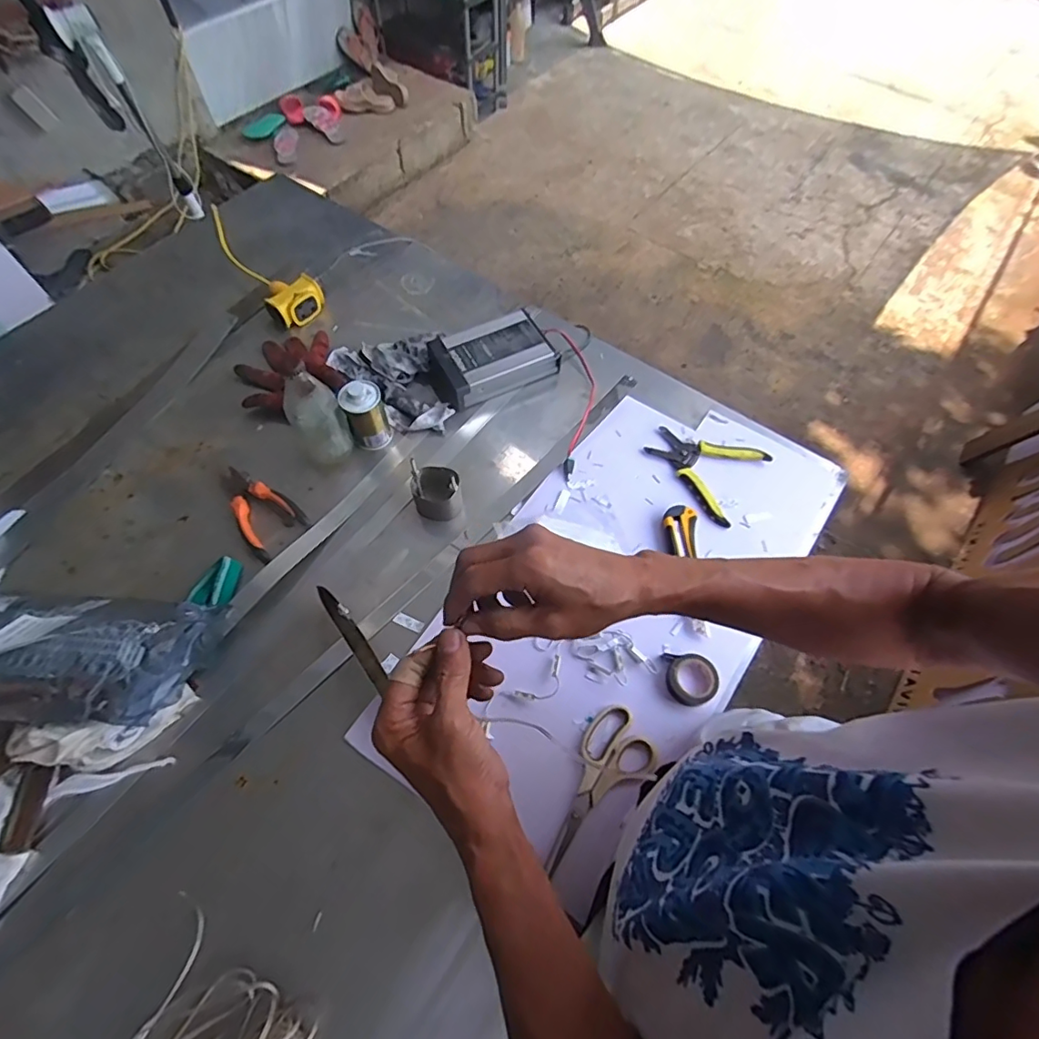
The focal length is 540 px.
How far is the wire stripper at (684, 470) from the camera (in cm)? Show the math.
Edge pixels: (643, 448), (772, 460)
Real size ≈ 18.0 cm
Apparent size = √((772 − 643)² + (460 − 448)²) = 130 px
Depth = focal length × real size / apparent size = 540 × 18.0 / 130 = 74.8 cm
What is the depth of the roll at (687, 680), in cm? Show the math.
Edge pixels: (664, 680), (719, 680)
Real size ≈ 6.2 cm
Apparent size = 719 − 664 = 55 px
Depth = focal length × real size / apparent size = 540 × 6.2 / 55 = 60.9 cm
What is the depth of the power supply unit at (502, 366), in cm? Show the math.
Edge pixels: (431, 382), (547, 337)
Real size ≈ 19.2 cm
Apparent size = √((547 − 431)² + (382 − 337)²) = 124 px
Depth = focal length × real size / apparent size = 540 × 19.2 / 124 = 83.6 cm
